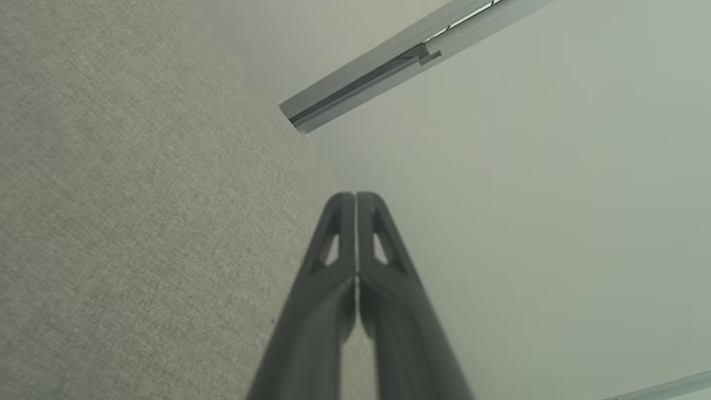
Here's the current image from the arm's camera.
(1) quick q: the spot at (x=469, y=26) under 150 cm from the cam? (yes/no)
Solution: Yes.
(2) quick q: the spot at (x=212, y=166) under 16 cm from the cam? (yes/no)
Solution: No.
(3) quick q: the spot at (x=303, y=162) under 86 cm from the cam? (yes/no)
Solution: Yes.
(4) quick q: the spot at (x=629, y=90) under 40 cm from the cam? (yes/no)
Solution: No.
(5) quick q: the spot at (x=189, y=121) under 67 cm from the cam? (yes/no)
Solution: Yes.
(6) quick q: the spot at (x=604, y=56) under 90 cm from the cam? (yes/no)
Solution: Yes.
